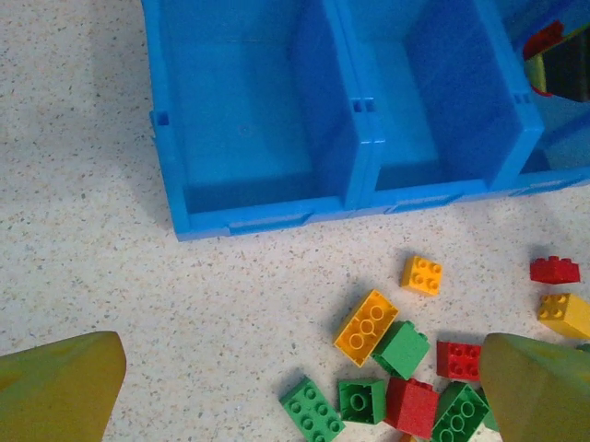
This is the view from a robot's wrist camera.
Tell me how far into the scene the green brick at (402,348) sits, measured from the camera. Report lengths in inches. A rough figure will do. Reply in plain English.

From where the picture was taken, the green brick at (402,348) is about 12 in away.

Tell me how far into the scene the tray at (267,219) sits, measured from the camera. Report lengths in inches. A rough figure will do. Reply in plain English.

From where the picture was taken, the tray at (267,219) is about 12 in away.

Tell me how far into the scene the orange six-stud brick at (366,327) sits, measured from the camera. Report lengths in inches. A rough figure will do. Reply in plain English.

From where the picture was taken, the orange six-stud brick at (366,327) is about 13 in away.

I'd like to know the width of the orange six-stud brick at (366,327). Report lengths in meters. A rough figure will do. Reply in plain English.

From the image, the width of the orange six-stud brick at (366,327) is estimated at 0.04 m.

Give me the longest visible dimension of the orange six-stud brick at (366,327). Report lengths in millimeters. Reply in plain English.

At full length, the orange six-stud brick at (366,327) measures close to 65 mm.

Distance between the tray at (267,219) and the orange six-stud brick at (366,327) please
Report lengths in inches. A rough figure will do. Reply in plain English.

The distance separating the tray at (267,219) and the orange six-stud brick at (366,327) is roughly 5 in.

